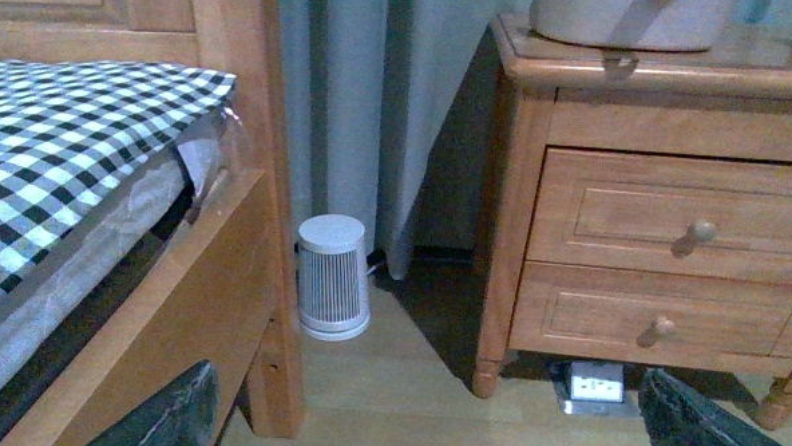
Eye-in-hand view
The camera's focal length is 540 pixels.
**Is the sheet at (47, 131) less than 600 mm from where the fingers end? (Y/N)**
Y

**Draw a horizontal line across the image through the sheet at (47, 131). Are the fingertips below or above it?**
below

